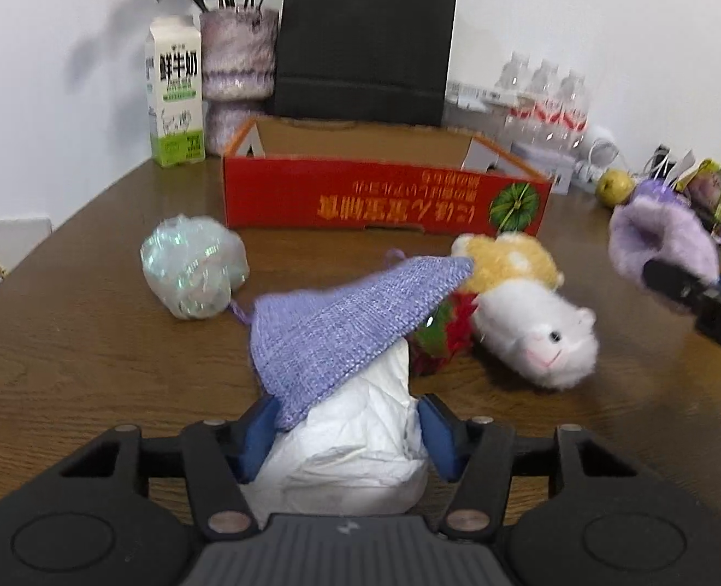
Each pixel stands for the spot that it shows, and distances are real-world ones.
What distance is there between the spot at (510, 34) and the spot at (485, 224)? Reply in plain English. The spot at (510, 34) and the spot at (485, 224) are 47.9 cm apart.
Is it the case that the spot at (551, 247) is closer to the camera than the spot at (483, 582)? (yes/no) No
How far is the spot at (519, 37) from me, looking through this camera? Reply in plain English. The camera depth at the spot at (519, 37) is 61.0 cm.
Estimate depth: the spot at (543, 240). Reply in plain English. The camera depth at the spot at (543, 240) is 43.8 cm.
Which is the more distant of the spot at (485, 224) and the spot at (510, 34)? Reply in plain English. In this photo, of the spot at (485, 224) and the spot at (510, 34), the more distant one is the spot at (510, 34).
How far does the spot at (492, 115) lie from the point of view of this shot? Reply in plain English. Looking through the camera, the spot at (492, 115) is about 59.2 cm away.
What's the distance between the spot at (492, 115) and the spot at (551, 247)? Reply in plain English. Going straight from the spot at (492, 115) to the spot at (551, 247) covers 29.3 cm.
